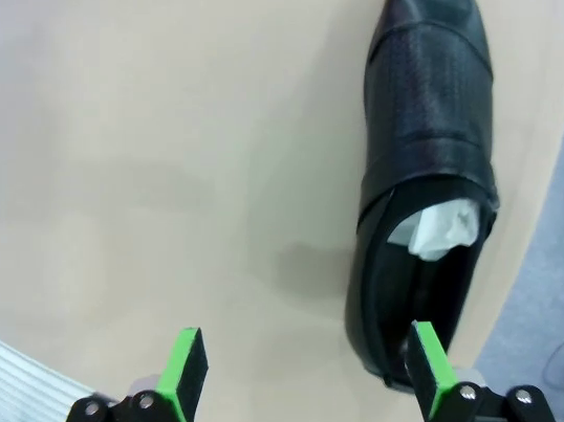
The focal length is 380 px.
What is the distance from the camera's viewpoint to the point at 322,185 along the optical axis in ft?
0.873

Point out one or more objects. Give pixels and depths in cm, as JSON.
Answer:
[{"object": "shoe", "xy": [428, 143], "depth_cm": 18.2}]

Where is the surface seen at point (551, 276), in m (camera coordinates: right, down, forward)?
(0.990, 0.236, 1.141)

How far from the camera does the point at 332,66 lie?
249 millimetres

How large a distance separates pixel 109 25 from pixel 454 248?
11.61 inches

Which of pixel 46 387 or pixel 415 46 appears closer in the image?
pixel 415 46

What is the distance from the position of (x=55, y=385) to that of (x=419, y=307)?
570 millimetres

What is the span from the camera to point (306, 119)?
25.8cm

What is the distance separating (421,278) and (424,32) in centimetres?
15.0

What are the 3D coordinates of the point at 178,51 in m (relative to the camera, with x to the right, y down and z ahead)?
(-0.076, -0.117, 0.257)

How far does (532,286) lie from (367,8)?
131.6 cm

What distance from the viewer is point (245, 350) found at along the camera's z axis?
0.299 m

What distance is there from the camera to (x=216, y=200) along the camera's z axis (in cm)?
27.6

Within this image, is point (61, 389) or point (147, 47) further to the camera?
point (61, 389)

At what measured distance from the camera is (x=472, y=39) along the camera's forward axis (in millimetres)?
201

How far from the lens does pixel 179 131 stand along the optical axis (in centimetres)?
26.8

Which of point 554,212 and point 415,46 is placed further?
point 554,212

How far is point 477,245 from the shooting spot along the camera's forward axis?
0.183 meters
